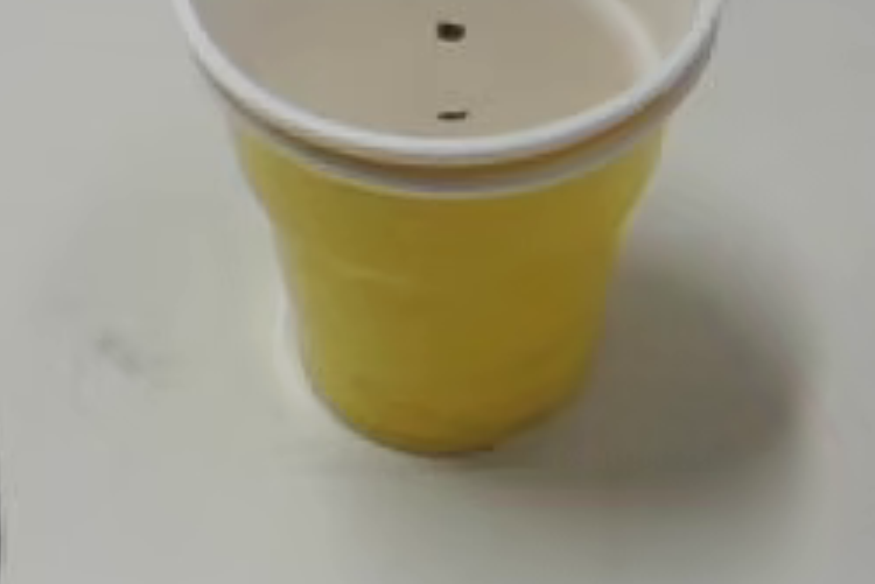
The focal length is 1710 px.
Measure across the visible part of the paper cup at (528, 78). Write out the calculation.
Actual size ≈ 6.3 cm
Edge pixels: (249, 178), (720, 10)
Size in pixels = √((720 - 249)² + (178 - 10)²) = 500 px
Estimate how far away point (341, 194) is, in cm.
20.7
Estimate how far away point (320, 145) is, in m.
0.20
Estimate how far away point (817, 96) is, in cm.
31.7
